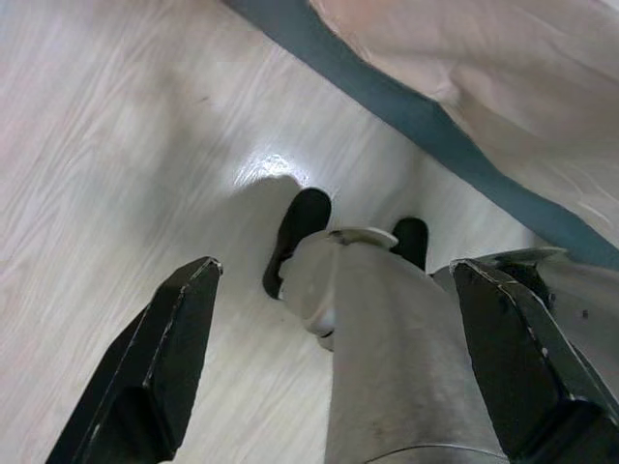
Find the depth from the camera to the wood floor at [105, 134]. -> Around 59.0 cm
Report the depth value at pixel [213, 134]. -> Around 60.2 cm
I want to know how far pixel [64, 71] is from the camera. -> Around 57.3 cm
